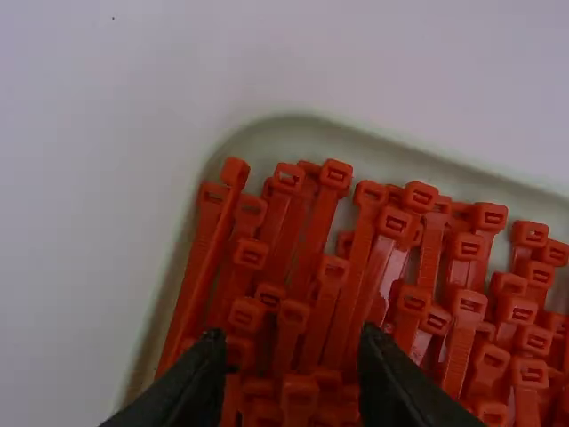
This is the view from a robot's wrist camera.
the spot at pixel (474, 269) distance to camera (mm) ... 108
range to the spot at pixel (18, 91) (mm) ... 114
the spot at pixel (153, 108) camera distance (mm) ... 116
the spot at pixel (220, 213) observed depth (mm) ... 104
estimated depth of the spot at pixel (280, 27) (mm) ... 121
